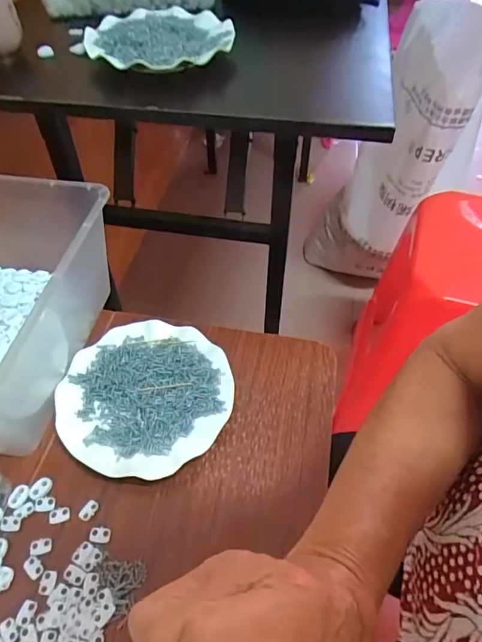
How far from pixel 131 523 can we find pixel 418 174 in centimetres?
88.0

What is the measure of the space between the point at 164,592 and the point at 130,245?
27.26 inches

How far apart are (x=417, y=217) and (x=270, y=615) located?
846mm

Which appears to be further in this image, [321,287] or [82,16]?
[321,287]

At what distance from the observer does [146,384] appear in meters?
0.502

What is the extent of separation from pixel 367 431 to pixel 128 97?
0.525 metres

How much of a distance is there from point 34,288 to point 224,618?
53.8cm

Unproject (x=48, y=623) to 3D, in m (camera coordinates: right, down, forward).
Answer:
(-0.158, 0.248, 0.368)

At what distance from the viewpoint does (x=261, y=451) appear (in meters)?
0.467

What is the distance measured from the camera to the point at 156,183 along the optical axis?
1746 mm

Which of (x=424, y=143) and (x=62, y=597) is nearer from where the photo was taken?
(x=62, y=597)

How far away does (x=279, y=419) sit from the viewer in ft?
1.619

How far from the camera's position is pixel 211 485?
446 mm

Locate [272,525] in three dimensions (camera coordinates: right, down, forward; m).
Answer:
(0.030, 0.191, 0.422)

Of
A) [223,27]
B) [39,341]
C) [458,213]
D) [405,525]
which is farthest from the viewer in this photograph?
[458,213]

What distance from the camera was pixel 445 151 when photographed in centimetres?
92.9

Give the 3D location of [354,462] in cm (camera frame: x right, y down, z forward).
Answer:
(7.3, 9.2, 29.4)

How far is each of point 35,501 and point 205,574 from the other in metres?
0.305

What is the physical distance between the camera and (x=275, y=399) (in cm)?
51.1

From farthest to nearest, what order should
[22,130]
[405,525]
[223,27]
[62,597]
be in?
[22,130], [223,27], [62,597], [405,525]

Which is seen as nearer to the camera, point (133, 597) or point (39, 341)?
point (133, 597)

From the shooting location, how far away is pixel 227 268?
843mm

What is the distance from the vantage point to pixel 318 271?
4.601 feet
